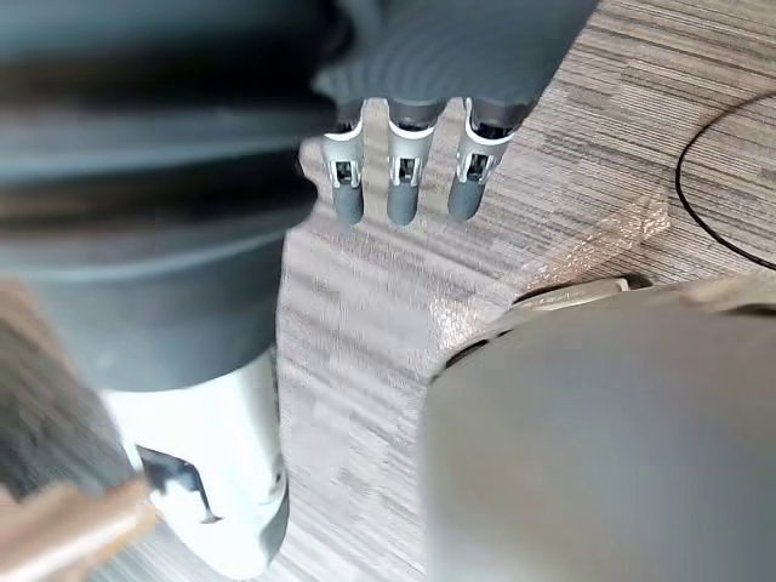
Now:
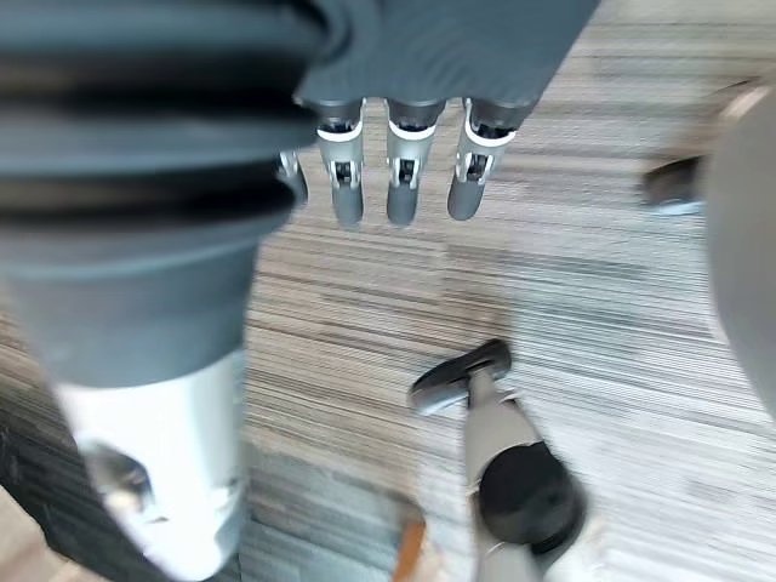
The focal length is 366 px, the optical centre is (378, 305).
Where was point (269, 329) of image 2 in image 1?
hidden
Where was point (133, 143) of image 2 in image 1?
on the gripper
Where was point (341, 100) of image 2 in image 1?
on the gripper
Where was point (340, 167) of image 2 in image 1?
on the gripper
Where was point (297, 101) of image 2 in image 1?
on the gripper
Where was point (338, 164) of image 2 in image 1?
on the gripper
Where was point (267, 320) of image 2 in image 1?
hidden
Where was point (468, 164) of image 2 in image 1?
on the gripper
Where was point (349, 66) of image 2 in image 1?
on the gripper
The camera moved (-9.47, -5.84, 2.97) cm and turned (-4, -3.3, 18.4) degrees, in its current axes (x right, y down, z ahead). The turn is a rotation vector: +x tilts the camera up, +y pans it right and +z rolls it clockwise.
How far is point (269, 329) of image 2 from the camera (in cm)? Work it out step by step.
In image 1: hidden, so can't triangulate
Estimated depth ≈ 84.9 cm
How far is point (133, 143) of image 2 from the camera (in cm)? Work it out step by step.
In image 1: it moves with the camera, so can't triangulate
Estimated depth ≈ 4.7 cm
